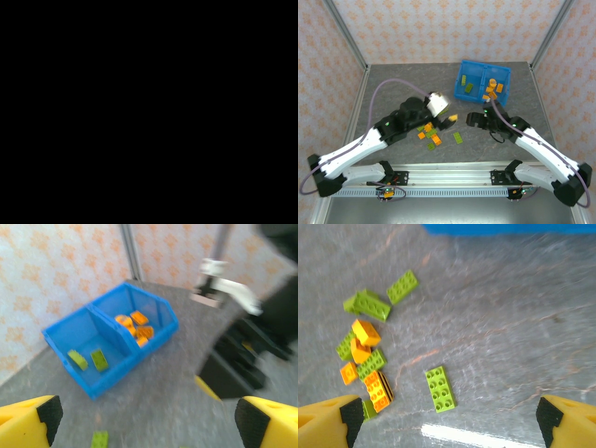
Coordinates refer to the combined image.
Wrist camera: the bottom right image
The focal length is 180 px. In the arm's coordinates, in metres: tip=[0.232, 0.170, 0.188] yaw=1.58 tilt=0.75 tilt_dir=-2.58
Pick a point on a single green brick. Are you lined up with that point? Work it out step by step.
Single green brick: at (441, 388)
Going straight down, the gripper lands at: (504, 379)
Error right in the picture ~ -0.092 m
Error up in the picture ~ -0.016 m
Picture right, in the arm's axes = (cos(yaw), sin(yaw)) = (cos(1.58), sin(1.58)) = (-0.009, 1.000)
Picture up, in the arm's axes = (-sin(yaw), cos(yaw)) = (-1.000, -0.009)
Move = error right * picture right + error up * picture up = -0.092 * (-0.009, 1.000) + (-0.016) * (-1.000, -0.009) = (0.017, -0.092) m
Goal = tip + move = (0.232, 0.170) + (0.017, -0.092) = (0.249, 0.078) m
Distance to move = sqrt(0.017**2 + (-0.092)**2) = 0.094 m
Lined up (within 0.02 m)? 0.094 >= 0.02, so no
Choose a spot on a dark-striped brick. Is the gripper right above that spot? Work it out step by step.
Dark-striped brick: at (385, 387)
Going straight down, the gripper lands at: (504, 379)
Error right in the picture ~ -0.199 m
Error up in the picture ~ -0.020 m
Picture right, in the arm's axes = (cos(yaw), sin(yaw)) = (cos(1.58), sin(1.58)) = (-0.009, 1.000)
Picture up, in the arm's axes = (-sin(yaw), cos(yaw)) = (-1.000, -0.009)
Move = error right * picture right + error up * picture up = -0.199 * (-0.009, 1.000) + (-0.020) * (-1.000, -0.009) = (0.022, -0.199) m
Goal = tip + move = (0.232, 0.170) + (0.022, -0.199) = (0.254, -0.029) m
Distance to move = sqrt(0.022**2 + (-0.199)**2) = 0.200 m
Lined up (within 0.02 m)? 0.200 >= 0.02, so no
